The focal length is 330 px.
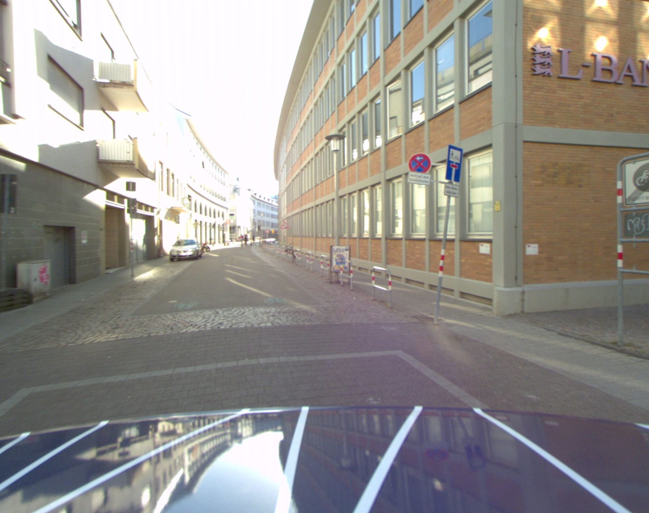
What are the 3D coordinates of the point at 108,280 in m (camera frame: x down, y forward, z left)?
(0.91, 12.63, 8.42)

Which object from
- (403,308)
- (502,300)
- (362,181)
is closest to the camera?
(502,300)

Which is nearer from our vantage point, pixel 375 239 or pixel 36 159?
pixel 36 159

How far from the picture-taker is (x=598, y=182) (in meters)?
7.30

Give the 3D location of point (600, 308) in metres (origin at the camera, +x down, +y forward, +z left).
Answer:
(1.03, 7.17, -5.55)

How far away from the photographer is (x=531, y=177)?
6820 millimetres

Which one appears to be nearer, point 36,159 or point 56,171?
point 36,159

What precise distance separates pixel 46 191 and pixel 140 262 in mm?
11711

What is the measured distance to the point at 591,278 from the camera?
7.42 metres

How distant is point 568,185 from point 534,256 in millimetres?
1647

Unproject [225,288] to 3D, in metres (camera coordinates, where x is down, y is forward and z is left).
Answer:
(0.98, 10.20, 3.08)

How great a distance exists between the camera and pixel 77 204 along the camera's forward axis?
35.6 ft

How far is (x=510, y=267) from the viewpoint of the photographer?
6.70m

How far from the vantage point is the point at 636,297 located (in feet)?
24.4

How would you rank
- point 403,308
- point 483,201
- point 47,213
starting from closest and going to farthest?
point 483,201 → point 403,308 → point 47,213

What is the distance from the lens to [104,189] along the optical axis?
13.0 metres

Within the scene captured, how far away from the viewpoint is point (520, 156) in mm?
6616

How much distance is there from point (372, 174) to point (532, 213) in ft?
21.3

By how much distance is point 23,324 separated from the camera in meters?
6.67

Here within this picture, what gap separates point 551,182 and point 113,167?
13978mm

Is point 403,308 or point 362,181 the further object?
point 362,181

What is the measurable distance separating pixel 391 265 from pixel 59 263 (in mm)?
10829

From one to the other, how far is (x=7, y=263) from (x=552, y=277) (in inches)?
476
